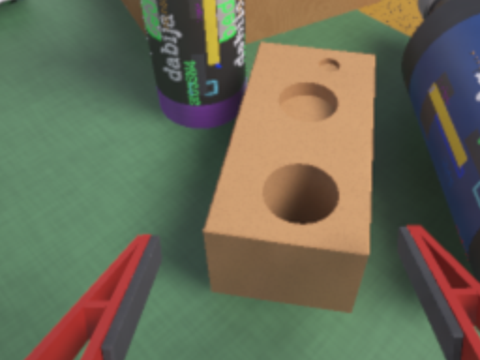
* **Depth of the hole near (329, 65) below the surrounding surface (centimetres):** 0.3 cm
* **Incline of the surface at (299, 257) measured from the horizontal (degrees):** 90 degrees
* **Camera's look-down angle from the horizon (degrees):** 51 degrees
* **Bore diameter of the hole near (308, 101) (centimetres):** 2.4 cm
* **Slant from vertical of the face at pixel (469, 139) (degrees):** 26 degrees
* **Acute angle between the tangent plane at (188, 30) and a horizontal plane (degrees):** 90 degrees
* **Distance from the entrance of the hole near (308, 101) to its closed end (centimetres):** 0.7 cm
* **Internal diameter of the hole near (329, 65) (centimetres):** 0.9 cm
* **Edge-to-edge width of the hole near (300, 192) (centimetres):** 2.6 cm
